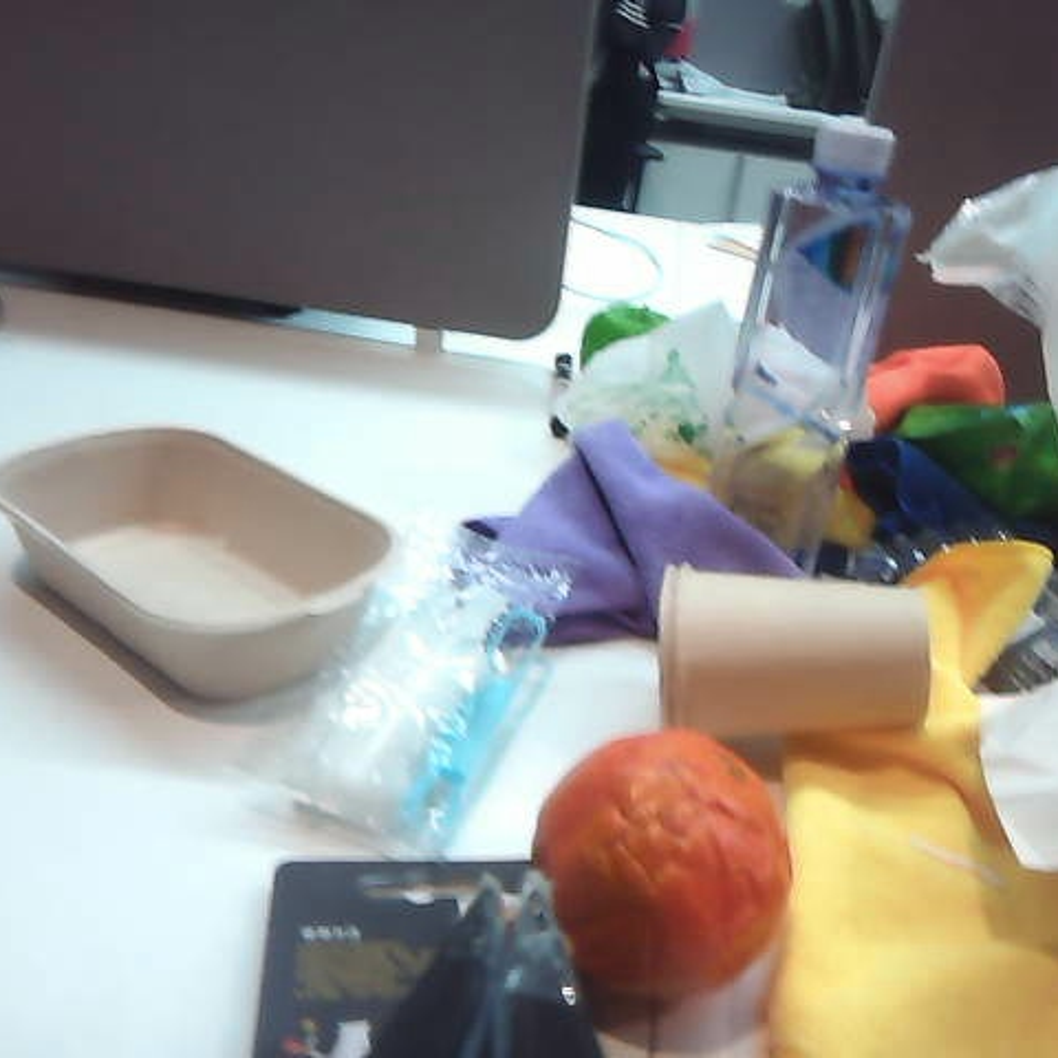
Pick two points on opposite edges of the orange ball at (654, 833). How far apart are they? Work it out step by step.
True span ≈ 7.0 cm
Edge pixels: (618, 742), (716, 985)
Span in the image = √((716 - 618)² + (985 - 742)²) = 262 px
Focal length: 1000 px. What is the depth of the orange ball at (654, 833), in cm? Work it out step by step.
Distance = focal length · true span / span in the image = 1000 · 7.0 / 262 = 26.7 cm
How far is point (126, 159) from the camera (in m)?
0.703
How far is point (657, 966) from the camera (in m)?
0.267
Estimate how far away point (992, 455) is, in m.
0.519
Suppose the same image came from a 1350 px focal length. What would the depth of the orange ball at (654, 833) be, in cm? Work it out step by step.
Distance = focal length · true span / span in the image = 1350 · 7.0 / 262 = 36.1 cm
